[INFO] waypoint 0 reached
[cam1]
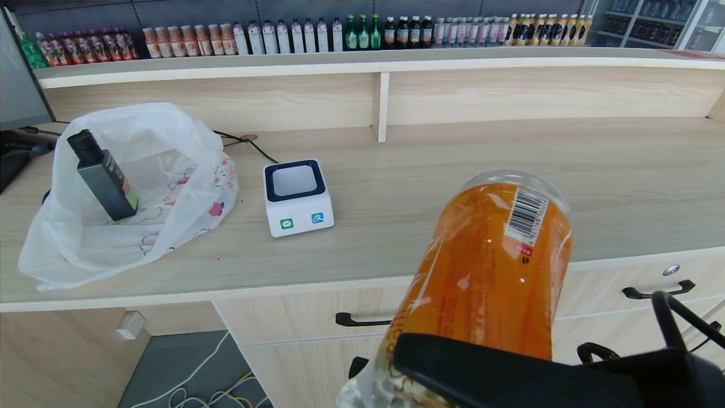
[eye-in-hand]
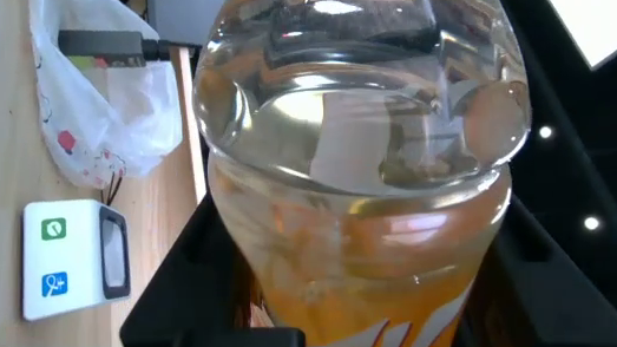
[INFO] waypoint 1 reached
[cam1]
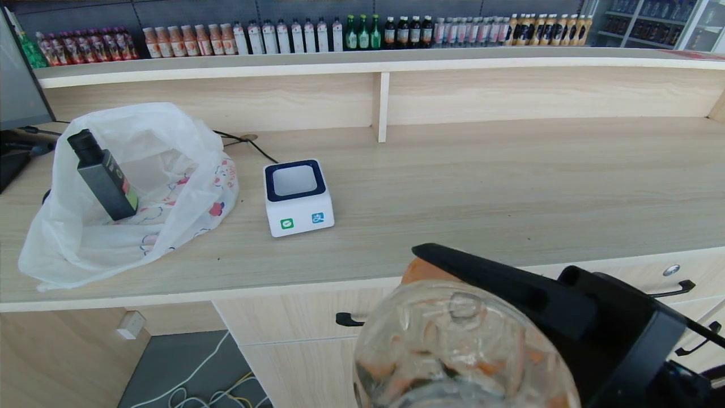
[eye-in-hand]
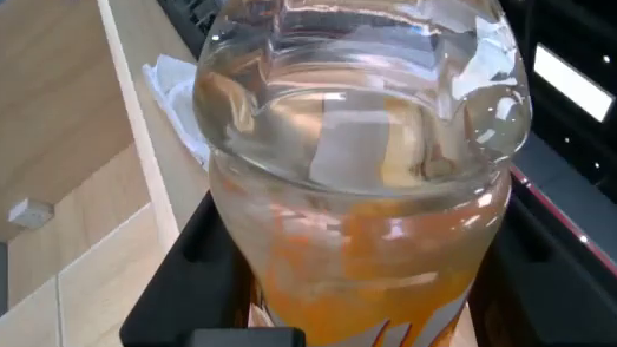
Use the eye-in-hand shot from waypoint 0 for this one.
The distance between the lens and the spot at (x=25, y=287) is 30.3 centimeters.
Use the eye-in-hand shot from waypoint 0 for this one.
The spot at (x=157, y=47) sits 59.8 centimeters from the camera.
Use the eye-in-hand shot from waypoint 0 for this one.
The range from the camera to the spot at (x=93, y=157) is 48.7 centimeters.
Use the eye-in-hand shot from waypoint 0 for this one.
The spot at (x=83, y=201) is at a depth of 33.6 centimeters.
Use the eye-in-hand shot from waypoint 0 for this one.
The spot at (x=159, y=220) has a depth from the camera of 80.7 centimeters.
